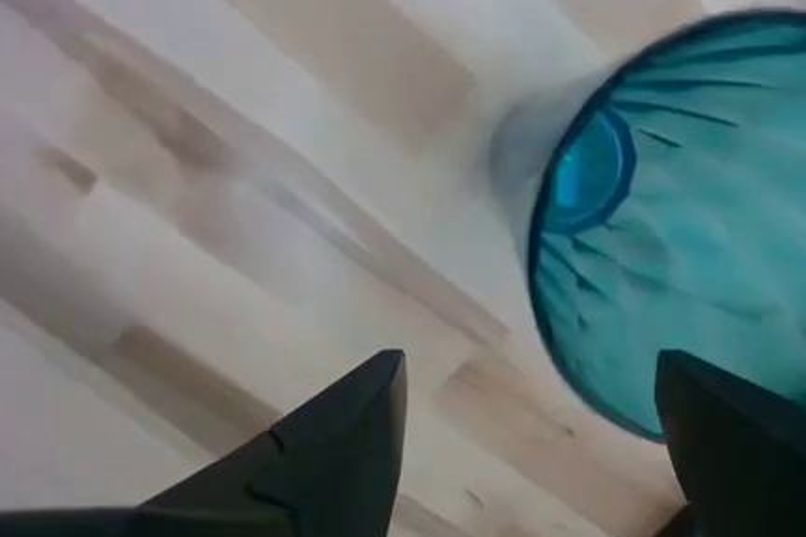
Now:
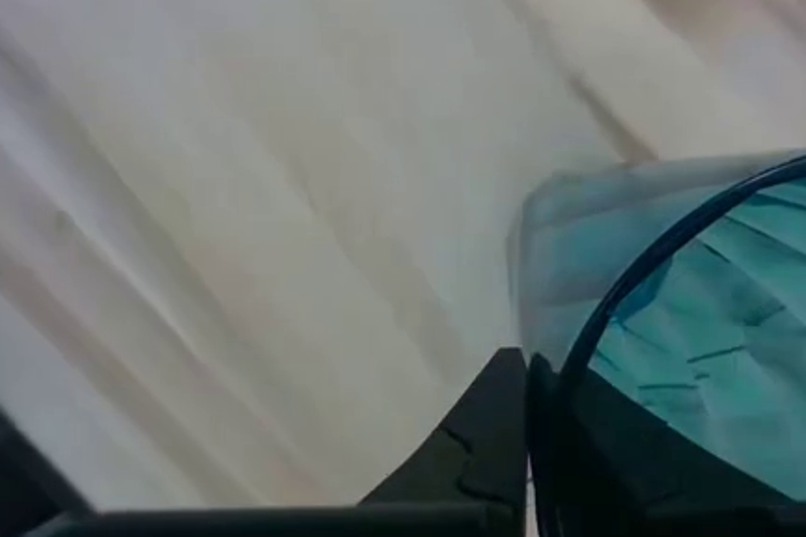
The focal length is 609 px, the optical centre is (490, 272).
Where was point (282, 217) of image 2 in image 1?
out of view
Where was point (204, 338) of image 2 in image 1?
out of view
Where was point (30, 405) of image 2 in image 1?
out of view
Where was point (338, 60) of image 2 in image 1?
out of view
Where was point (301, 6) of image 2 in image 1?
out of view
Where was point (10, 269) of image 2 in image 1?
out of view
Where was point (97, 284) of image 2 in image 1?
out of view
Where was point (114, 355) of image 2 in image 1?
out of view
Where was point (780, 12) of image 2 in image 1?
[335, 244]
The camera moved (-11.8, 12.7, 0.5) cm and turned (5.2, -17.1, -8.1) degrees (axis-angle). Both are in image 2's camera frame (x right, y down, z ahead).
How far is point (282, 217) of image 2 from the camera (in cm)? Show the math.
Same point in image 1: out of view, so can't triangulate
Depth: about 29.2 cm
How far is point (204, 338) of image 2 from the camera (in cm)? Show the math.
Same point in image 1: out of view, so can't triangulate
Depth: about 36.1 cm
